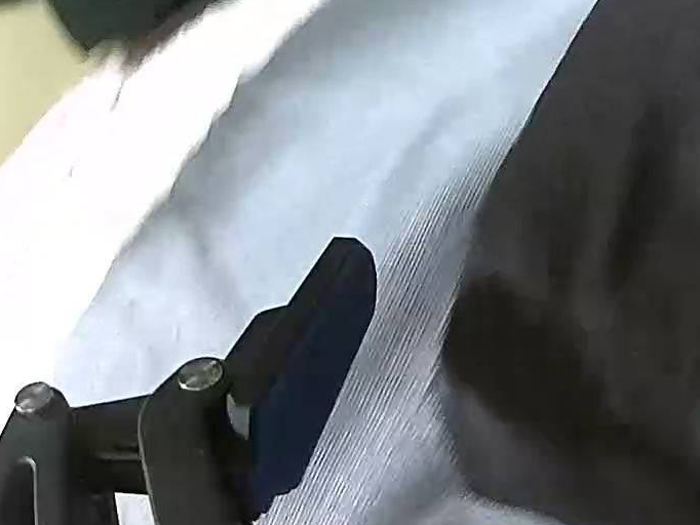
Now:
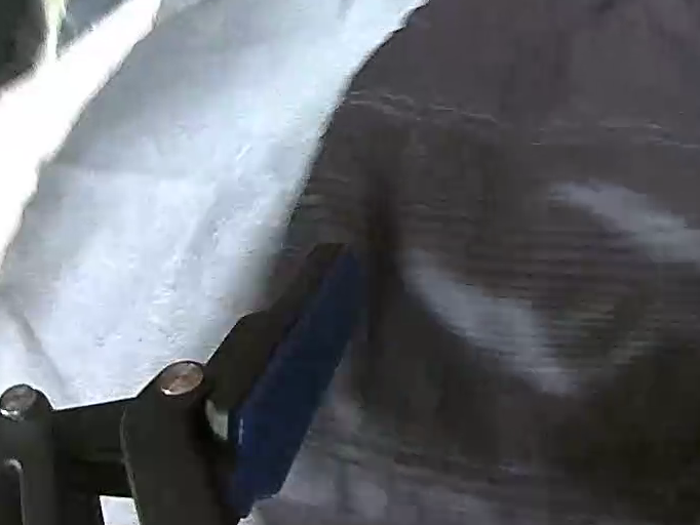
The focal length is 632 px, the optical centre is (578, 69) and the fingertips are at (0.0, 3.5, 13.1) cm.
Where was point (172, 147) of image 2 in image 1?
[392, 64]
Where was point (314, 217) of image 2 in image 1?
[540, 134]
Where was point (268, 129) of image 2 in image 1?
[501, 46]
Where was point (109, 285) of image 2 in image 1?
[302, 199]
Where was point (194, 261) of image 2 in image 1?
[402, 176]
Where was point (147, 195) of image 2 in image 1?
[358, 111]
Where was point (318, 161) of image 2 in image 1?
[554, 77]
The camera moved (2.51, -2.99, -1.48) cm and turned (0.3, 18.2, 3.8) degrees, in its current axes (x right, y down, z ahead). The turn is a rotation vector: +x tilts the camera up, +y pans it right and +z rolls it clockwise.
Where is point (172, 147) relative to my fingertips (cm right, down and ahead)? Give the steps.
In image 1: (392, 64)
Lens distortion: too large to triangulate
Depth ≈ 24.8 cm
Right of the camera ≈ -18.8 cm
Down from the camera ≈ 3.6 cm
From the fingertips = (right, down, depth) - fingertips = (-18.8, 3.6, 24.8) - (0.0, 3.5, 13.1) = (-18.8, 0.1, 11.7) cm
If I closed now, would that point be between the fingertips? no
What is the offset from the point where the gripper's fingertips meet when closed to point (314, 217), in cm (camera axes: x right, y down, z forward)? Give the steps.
In image 1: (540, 134)
Lens distortion: too large to triangulate
Depth ≈ 17.5 cm
Right of the camera ≈ -7.9 cm
Down from the camera ≈ 4.5 cm
From the fingertips = (right, down, depth) - fingertips = (-7.9, 4.5, 17.5) - (0.0, 3.5, 13.1) = (-7.9, 1.0, 4.4) cm
If I closed now, would that point be between the fingertips? no
